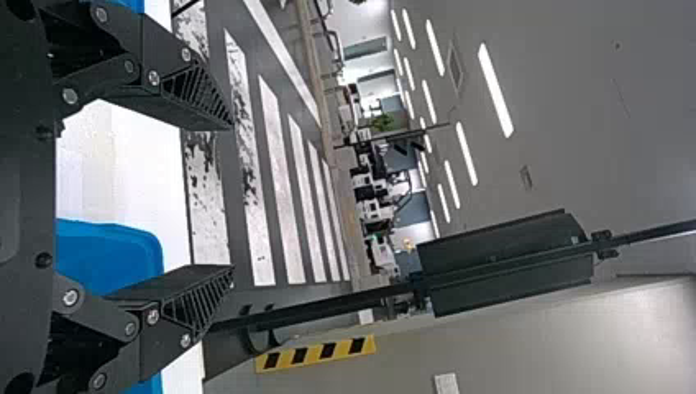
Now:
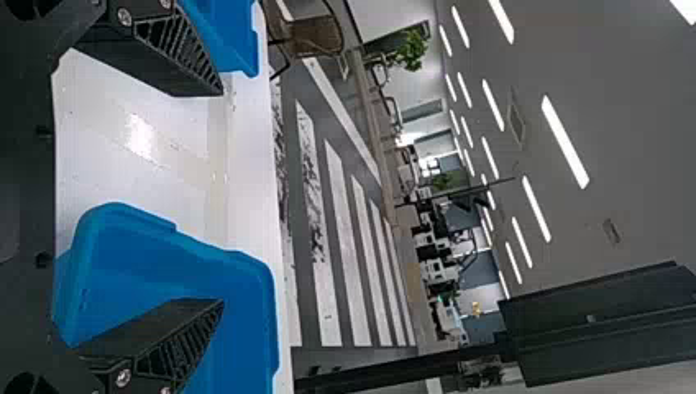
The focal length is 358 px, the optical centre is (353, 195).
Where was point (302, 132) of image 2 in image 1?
[233, 66]
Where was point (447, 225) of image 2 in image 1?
[385, 167]
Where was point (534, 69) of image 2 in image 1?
[475, 14]
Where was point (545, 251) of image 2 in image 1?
[472, 194]
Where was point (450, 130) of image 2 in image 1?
[393, 70]
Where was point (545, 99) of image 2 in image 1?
[482, 47]
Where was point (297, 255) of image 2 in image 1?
[228, 199]
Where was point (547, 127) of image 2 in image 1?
[482, 75]
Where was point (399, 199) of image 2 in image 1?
[339, 140]
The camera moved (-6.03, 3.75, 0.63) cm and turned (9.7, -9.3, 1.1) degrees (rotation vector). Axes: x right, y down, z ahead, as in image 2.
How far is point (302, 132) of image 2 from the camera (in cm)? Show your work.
Match in image 1: (233, 66)
Lens distortion: small
Corrected for the turn = (233, 66) rotated by (-9.7, 9.3, -1.1) degrees = (297, 136)
Parallax in x = 297 - 302 = -5 px, too small to triangulate
Depth by eye ~ 340.3 cm
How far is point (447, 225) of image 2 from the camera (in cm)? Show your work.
Match in image 1: (385, 167)
Lens distortion: small
Corrected for the turn = (385, 167) rotated by (-9.7, 9.3, -1.1) degrees = (445, 227)
Parallax in x = 445 - 447 = -2 px, too small to triangulate
Depth by eye ~ 1029.1 cm
